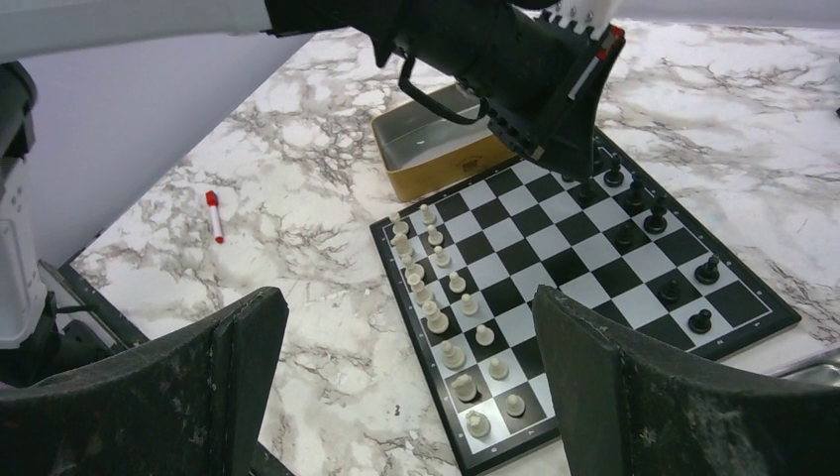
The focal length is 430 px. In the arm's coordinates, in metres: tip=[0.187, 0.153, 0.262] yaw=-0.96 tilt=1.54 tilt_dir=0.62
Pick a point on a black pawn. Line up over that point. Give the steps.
Black pawn: pixel (701, 319)
Spot straight below the gripper: (499, 448)
Gap right in the image ≈ 0.165 m
Gap up in the image ≈ 0.076 m
Image right, in the arm's axes = (cos(yaw), sin(yaw)) = (cos(-0.96), sin(-0.96)) = (0.574, -0.819)
Image up, in the arm's axes = (-sin(yaw), cos(yaw)) = (0.819, 0.574)
Move = gap right * image right + gap up * image up = 0.165 * (0.574, -0.819) + 0.076 * (0.819, 0.574) = (0.157, -0.092) m
New position = tip + move = (0.187, 0.153) + (0.157, -0.092) = (0.344, 0.061) m
Distance to move = sqrt(0.157^2 + (-0.092)^2) = 0.182 m
Lined up to begin with (within 0.02 m)? 0.182 >= 0.02, so no
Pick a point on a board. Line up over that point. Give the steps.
Board: pixel (529, 237)
Spot straight below the gripper: (499, 448)
Gap right in the image ≈ 0.052 m
Gap up in the image ≈ 0.189 m
Image right, in the arm's axes = (cos(yaw), sin(yaw)) = (cos(-0.96), sin(-0.96)) = (0.574, -0.819)
Image up, in the arm's axes = (-sin(yaw), cos(yaw)) = (0.819, 0.574)
Move = gap right * image right + gap up * image up = 0.052 * (0.574, -0.819) + 0.189 * (0.819, 0.574) = (0.185, 0.066) m
New position = tip + move = (0.187, 0.153) + (0.185, 0.066) = (0.372, 0.219) m
Distance to move = sqrt(0.185^2 + 0.066^2) = 0.196 m
Lined up to begin with (within 0.02 m)? 0.196 >= 0.02, so no
